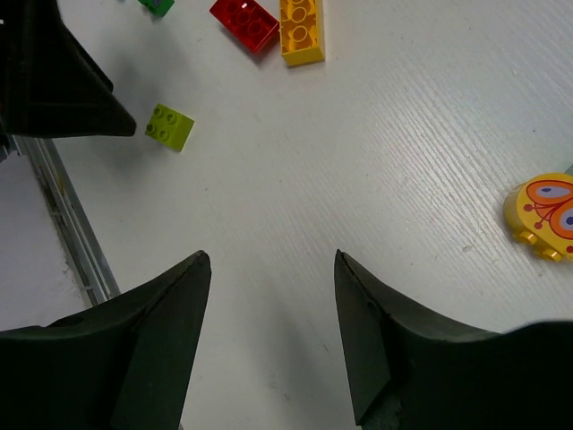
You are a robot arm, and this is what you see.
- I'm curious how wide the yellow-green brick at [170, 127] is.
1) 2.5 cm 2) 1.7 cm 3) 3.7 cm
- 3
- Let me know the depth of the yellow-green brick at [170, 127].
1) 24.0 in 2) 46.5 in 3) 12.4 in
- 3
